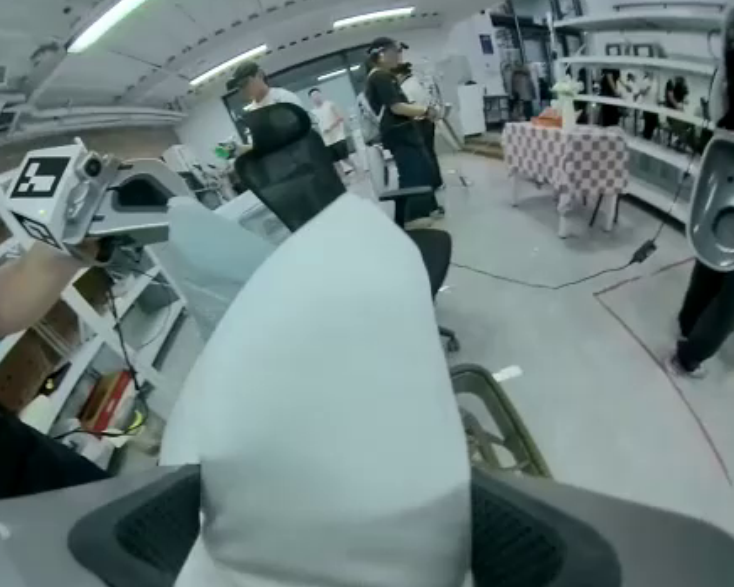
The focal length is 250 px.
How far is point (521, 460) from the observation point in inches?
10.63

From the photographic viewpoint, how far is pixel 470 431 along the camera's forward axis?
32.1cm

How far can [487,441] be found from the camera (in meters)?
0.303

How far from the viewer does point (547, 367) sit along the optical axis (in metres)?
1.070

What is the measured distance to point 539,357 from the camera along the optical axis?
112.1 cm

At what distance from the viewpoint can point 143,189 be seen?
0.184m

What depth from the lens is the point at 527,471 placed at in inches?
10.09

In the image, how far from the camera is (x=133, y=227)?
0.546ft

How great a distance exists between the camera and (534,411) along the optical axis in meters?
0.924
